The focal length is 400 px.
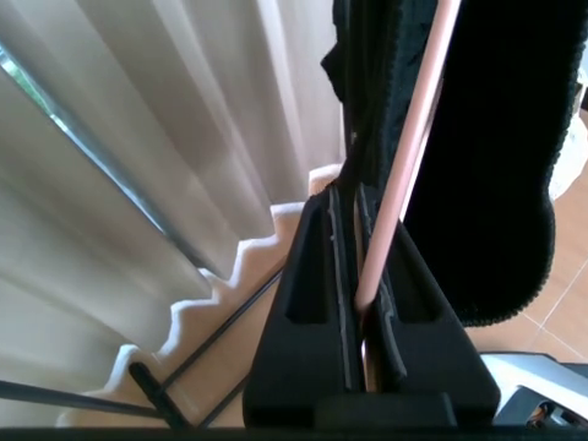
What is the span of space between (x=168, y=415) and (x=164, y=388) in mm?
88

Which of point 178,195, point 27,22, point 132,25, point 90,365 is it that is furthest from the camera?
point 90,365

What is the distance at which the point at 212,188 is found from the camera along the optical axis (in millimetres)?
1051

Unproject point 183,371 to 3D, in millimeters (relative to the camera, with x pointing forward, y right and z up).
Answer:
(1199, -327, -448)

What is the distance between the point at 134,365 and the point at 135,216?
1.993 feet

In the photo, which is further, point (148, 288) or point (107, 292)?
point (148, 288)

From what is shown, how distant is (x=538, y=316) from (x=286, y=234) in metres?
0.816

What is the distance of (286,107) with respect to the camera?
1.008 m

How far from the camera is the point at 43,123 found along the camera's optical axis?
2.010 feet

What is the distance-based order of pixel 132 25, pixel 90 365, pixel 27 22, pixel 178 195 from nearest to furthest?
1. pixel 27 22
2. pixel 132 25
3. pixel 178 195
4. pixel 90 365

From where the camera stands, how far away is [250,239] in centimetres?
133.2

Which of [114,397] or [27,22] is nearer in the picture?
[27,22]

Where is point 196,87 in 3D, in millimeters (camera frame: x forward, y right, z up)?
(767, -184, 253)

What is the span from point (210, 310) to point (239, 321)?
0.357ft

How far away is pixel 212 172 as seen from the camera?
0.992m

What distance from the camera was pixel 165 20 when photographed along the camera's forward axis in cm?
66.3

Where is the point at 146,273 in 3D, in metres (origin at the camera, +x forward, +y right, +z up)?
(1.067, -0.386, -0.139)

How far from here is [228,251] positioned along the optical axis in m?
1.247

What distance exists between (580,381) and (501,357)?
0.522ft

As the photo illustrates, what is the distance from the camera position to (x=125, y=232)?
87.7cm

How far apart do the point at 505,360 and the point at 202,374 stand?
823 millimetres

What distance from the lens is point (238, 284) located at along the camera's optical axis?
4.341ft

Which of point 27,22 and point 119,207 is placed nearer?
point 27,22
